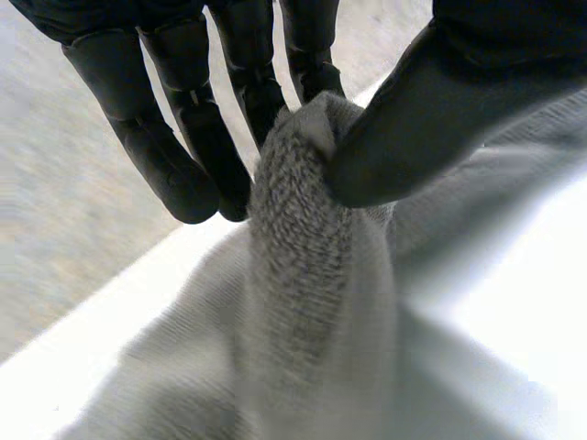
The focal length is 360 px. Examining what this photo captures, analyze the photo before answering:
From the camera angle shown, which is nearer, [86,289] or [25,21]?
[25,21]

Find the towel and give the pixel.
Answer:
(303,238)

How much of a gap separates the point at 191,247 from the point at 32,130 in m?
0.27

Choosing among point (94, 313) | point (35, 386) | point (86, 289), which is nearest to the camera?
point (35, 386)

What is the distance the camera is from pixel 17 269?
0.51 metres

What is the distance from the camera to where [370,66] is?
0.70 m

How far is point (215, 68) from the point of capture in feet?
1.91

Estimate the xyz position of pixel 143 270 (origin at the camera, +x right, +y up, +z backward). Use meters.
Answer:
(-0.218, -0.069, -0.518)

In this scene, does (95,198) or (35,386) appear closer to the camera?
(35,386)

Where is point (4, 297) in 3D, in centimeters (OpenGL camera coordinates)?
(-41.3, -10.6, -50.8)

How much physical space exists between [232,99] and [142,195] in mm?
216

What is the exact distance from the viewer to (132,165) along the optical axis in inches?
21.80

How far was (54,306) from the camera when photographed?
0.54 m

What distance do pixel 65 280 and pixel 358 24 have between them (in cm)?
67.2

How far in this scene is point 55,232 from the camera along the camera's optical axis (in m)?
0.52

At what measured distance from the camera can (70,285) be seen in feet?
1.78

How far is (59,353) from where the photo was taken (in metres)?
0.41

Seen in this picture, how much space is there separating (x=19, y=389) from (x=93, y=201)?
261 mm
